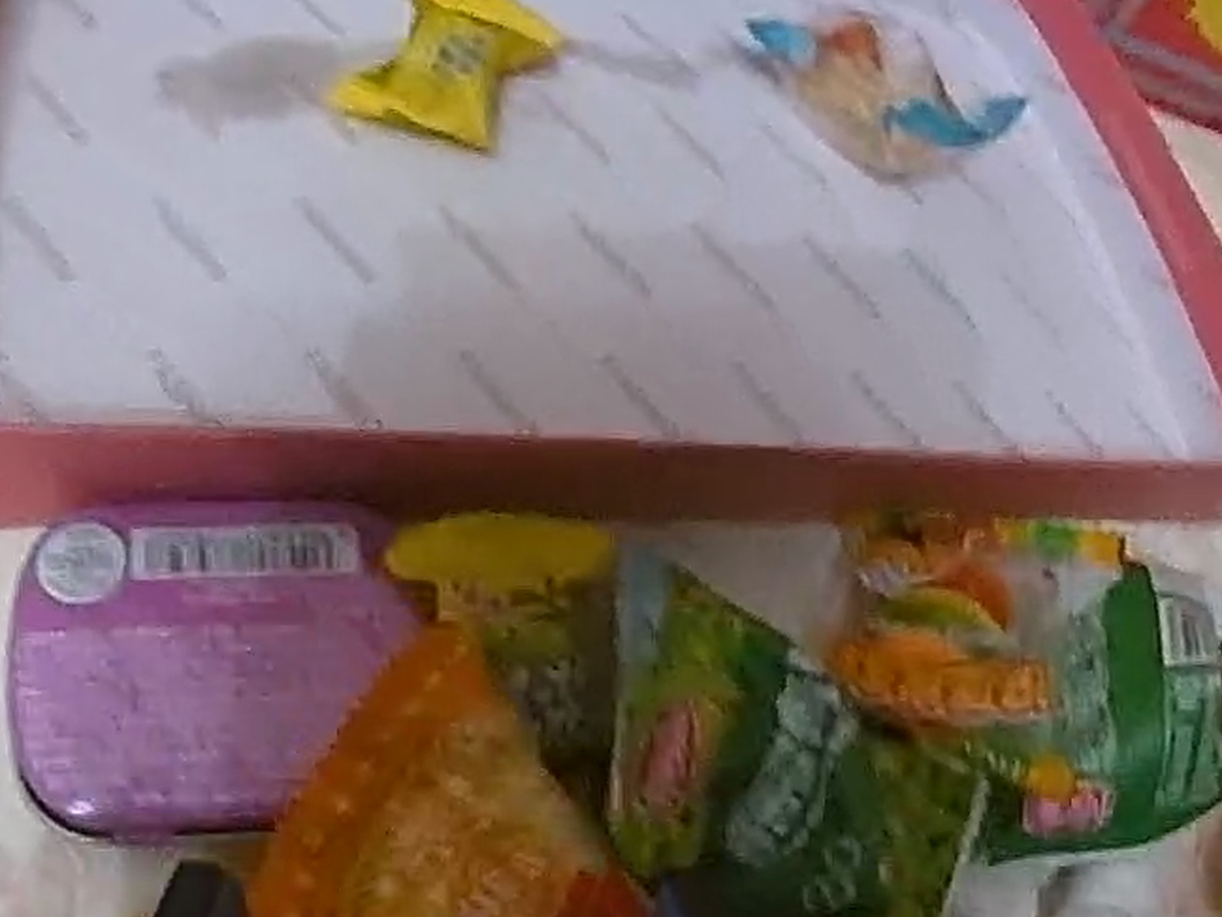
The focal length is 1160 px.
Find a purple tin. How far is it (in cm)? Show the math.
Pixel: (189, 652)
Endpoints: (212, 503), (212, 833)
Span in pixels = 833 − 503 = 330 px
Actual span ≈ 4.6 cm
Distance = focal length × actual span ÷ span in pixels = 1160 × 4.6 ÷ 330 = 16.2 cm
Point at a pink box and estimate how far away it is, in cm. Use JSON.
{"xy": [127, 270], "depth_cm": 19.4}
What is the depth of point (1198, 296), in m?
0.23
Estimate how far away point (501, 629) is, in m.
0.15
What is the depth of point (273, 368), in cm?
19.2
